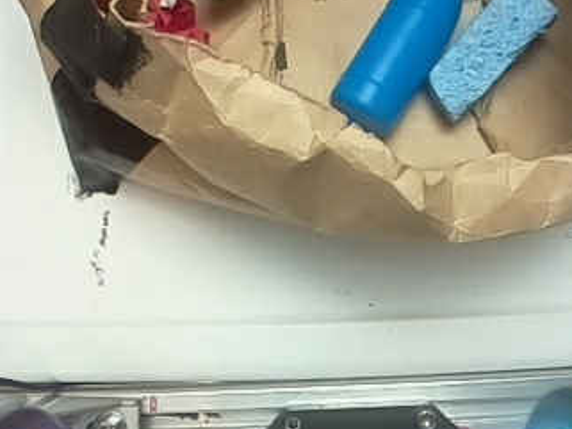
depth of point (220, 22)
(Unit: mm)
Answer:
287mm
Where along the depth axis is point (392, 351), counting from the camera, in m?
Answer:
0.276m
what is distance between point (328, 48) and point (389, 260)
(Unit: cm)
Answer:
10.6cm
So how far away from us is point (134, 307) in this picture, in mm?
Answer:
278mm
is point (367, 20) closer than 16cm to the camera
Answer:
No
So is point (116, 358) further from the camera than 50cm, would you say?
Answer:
No
